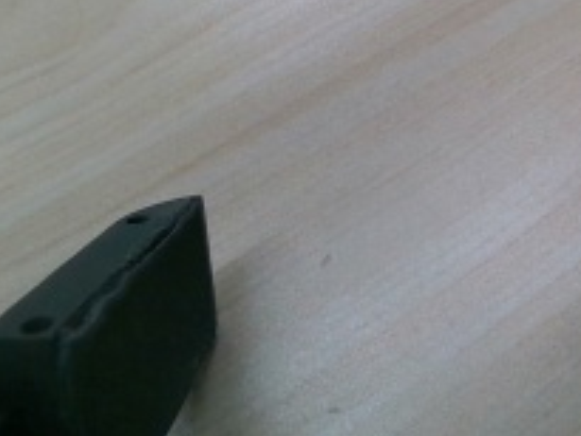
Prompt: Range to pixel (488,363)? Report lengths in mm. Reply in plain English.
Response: The camera sees pixel (488,363) at a depth of 97 mm.

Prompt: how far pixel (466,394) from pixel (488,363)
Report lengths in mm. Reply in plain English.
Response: A string stretched from pixel (466,394) to pixel (488,363) would measure 6 mm.

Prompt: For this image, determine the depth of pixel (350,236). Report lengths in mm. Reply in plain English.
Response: Pixel (350,236) has a depth from the camera of 111 mm.

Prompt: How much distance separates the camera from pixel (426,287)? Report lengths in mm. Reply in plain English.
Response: Pixel (426,287) lies at roughly 105 mm from the camera.

